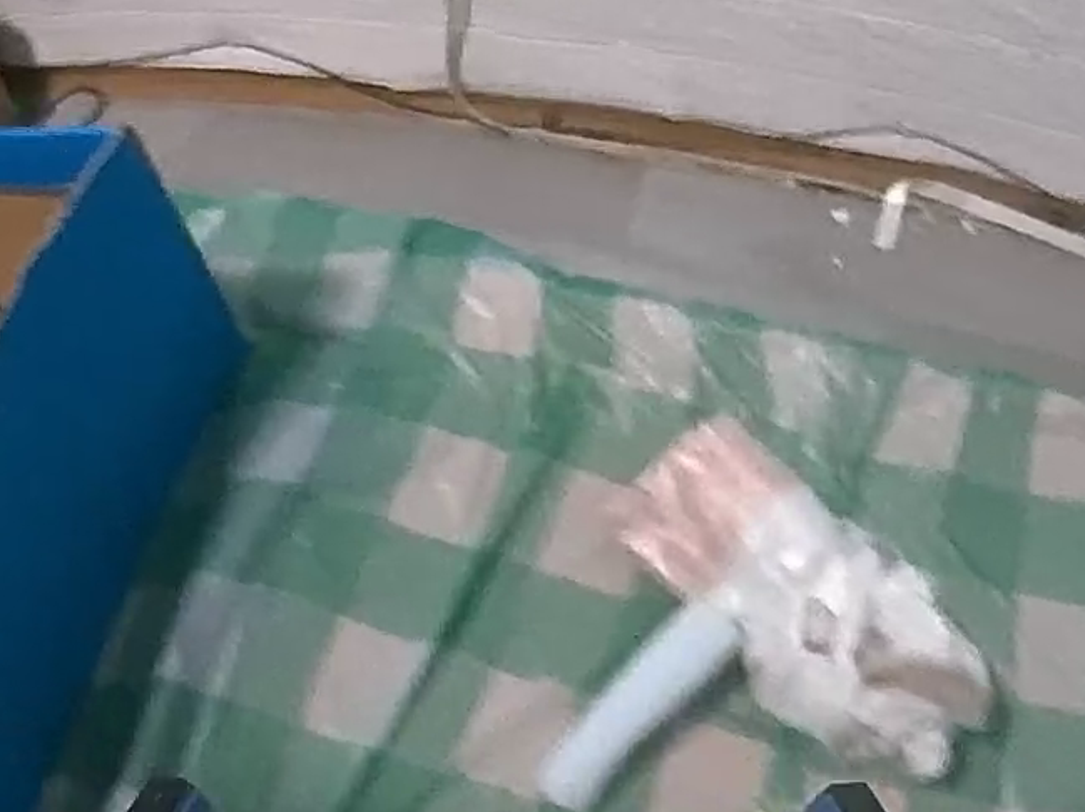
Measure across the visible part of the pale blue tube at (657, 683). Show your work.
Physical span ≈ 7.5 cm
Endpoints: (543, 798), (738, 603)
Span in pixels = sqrt((738 - 543)^2 + (798 - 603)^2) = 276 px
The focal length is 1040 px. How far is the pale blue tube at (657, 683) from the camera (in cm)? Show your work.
Depth = focal length * physical span / span in pixels = 1040 * 7.5 / 276 = 28.3 cm
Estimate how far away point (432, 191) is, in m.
0.915
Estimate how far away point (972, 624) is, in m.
0.294
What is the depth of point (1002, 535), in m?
0.301
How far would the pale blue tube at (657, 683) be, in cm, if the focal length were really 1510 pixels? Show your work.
Depth = focal length * physical span / span in pixels = 1510 * 7.5 / 276 = 41.0 cm
